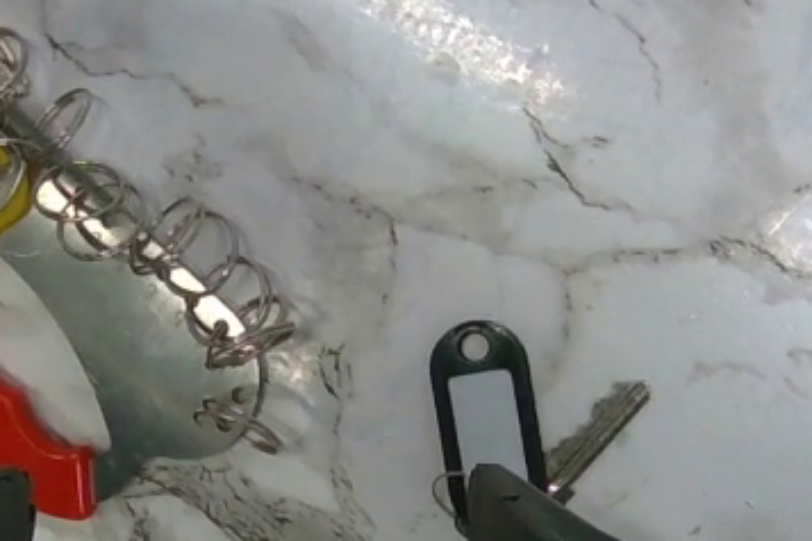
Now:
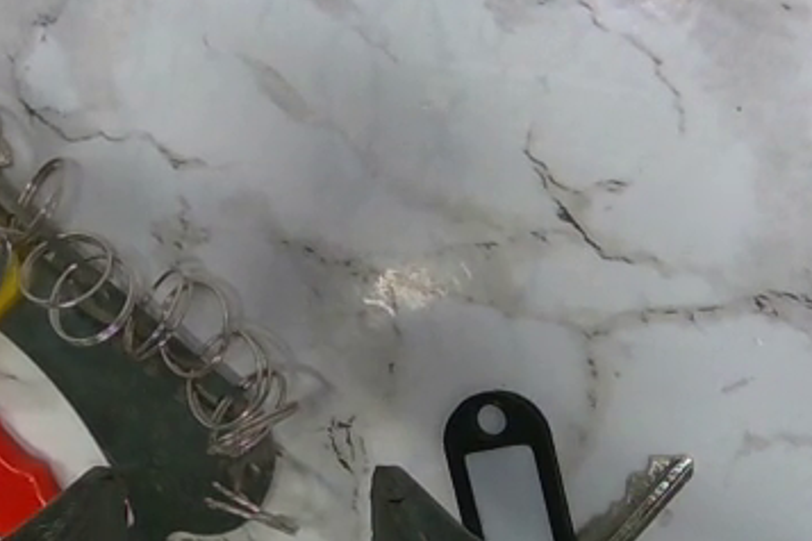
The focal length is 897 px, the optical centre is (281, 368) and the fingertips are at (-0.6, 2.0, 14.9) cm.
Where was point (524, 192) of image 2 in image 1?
[519, 143]
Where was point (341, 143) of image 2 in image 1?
[357, 93]
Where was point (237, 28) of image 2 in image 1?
out of view
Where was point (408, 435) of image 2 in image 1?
[395, 361]
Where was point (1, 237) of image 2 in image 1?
[15, 154]
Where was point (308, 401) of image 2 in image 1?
[301, 328]
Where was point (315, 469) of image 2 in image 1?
[300, 394]
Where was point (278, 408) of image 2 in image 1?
[273, 334]
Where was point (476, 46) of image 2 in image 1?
[488, 15]
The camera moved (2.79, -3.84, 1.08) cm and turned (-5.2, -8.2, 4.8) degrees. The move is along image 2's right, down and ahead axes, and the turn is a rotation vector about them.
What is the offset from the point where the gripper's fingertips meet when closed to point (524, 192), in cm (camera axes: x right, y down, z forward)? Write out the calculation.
Same point in image 1: (519, 143)
Lens distortion: small
Without the rotation = (519, 143) rotated by (5.2, 8.2, -4.8) degrees = (647, 14)
Parallax in y = 14 - 192 = -178 px
Pixels from centre = 14 - 368 = -354 px
Depth = (focal length * move down - pixels from centre * move ahead) / parallax = (897 * (-3.84) - (-354) * 1.08) / (-178) = (-3444.48 - (-382.32)) / (-178) = -3062.16 / (-178) = 17.2 cm
Right of the camera = (x - centre x) * depth / focal length = (524 - 281) * 17.2 / 897 = 4.7 cm
Down from the camera = (y - centre y) * depth / focal length = (192 - 368) * 17.2 / 897 = -3.4 cm
Offset = (right, down, depth) - fingertips = (4.7, -3.4, 17.2) - (-0.6, 2.0, 14.9) = (5.3, -5.4, 2.3) cm
Is that point where the fingertips would close? no
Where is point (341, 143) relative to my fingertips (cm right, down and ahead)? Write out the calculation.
Same point in image 1: (357, 93)
Lens distortion: small
Without the rotation = (357, 93) rotated by (5.2, 8.2, -4.8) degrees = (465, -17)
Parallax in y = -17 - 143 = -160 px
Pixels from centre = -17 - 368 = -385 px
Depth = (focal length * move down - pixels from centre * move ahead) / parallax = (897 * (-3.84) - (-385) * 1.08) / (-160) = (-3444.48 - (-415.8)) / (-160) = -3028.68 / (-160) = 18.9 cm
Right of the camera = (x - centre x) * depth / focal length = (341 - 281) * 18.9 / 897 = 1.3 cm
Down from the camera = (y - centre y) * depth / focal length = (143 - 368) * 18.9 / 897 = -4.7 cm
Offset = (right, down, depth) - fingertips = (1.3, -4.7, 18.9) - (-0.6, 2.0, 14.9) = (1.9, -6.7, 4.0) cm
Is that point where the fingertips would close? no
